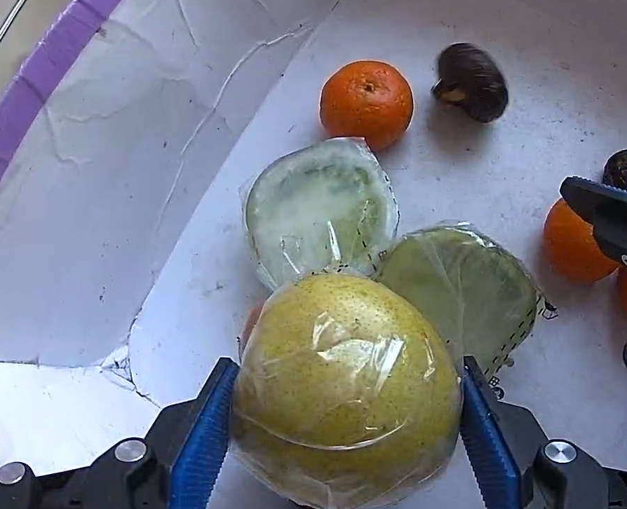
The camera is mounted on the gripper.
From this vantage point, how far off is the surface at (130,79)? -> 5.3 in
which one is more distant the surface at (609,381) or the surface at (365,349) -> The surface at (609,381)
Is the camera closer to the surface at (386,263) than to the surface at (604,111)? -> Yes
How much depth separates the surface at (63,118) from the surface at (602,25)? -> 2.9 in
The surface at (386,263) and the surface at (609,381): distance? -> 4.7 in
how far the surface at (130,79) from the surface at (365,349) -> 4.7 in
